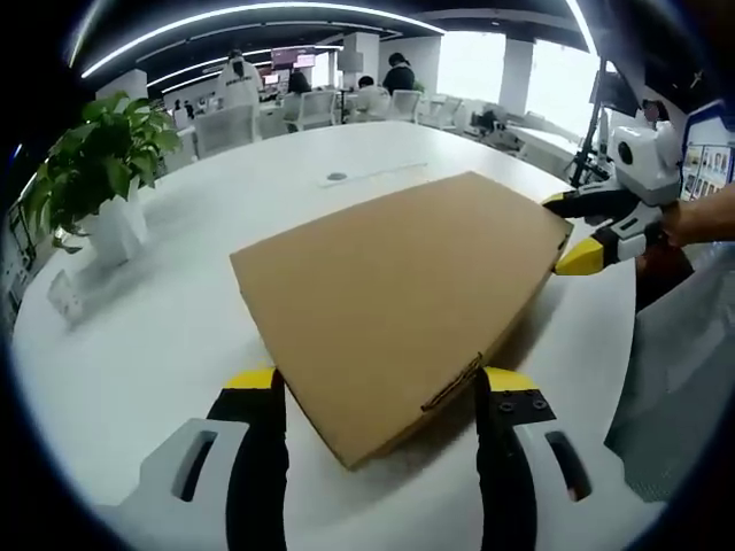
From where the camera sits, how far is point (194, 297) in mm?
229

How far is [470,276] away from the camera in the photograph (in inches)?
5.75

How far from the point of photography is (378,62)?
15.754 feet

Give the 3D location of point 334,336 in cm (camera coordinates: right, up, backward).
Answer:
(-2.1, -3.3, -11.2)

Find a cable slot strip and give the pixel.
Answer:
(379, 176)

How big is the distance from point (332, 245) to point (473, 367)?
116 millimetres

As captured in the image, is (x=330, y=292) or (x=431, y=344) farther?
(x=330, y=292)

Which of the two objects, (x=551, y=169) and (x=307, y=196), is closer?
(x=307, y=196)

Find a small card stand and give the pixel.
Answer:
(63,296)

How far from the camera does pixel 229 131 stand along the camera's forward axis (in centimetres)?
127.4

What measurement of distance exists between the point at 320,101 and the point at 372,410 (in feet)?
9.805

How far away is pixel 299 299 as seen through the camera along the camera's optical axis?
127mm

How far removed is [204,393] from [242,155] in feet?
2.439

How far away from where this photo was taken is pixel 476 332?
4.58 inches

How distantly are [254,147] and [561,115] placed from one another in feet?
16.287

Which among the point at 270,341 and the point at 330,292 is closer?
the point at 270,341

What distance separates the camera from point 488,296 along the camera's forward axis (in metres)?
0.134

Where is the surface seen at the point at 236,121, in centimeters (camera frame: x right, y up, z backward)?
(-99.0, 100.7, -124.9)

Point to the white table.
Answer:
(149, 344)

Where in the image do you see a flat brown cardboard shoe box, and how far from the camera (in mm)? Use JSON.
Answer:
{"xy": [396, 287], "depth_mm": 136}

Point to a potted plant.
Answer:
(98, 172)

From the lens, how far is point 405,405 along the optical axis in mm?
89
